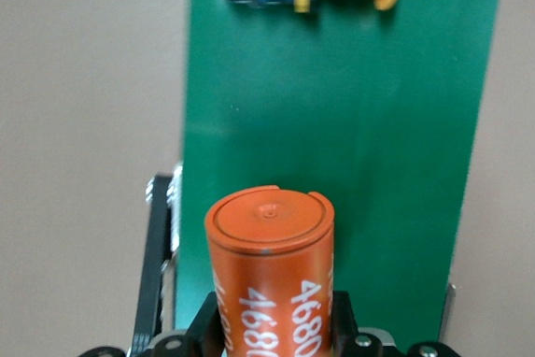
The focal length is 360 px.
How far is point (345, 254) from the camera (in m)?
0.197
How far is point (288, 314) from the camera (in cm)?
11.6
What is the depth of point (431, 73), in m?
0.180
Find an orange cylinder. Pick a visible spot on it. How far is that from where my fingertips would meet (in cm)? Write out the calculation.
Where the fingertips would meet: pixel (279, 311), depth ≈ 16.4 cm
Orange cylinder: pixel (271, 235), depth ≈ 11.2 cm
Ahead = object depth − fingertip depth = 11.2 − 16.4 = -5.2 cm
Right of the fingertips ≈ 0.1 cm
Down from the fingertips ≈ -4.3 cm
Total distance = √(ahead² + right² + down²) = √((-5.2)² + 0.1² + (-4.3)²) = 6.7 cm
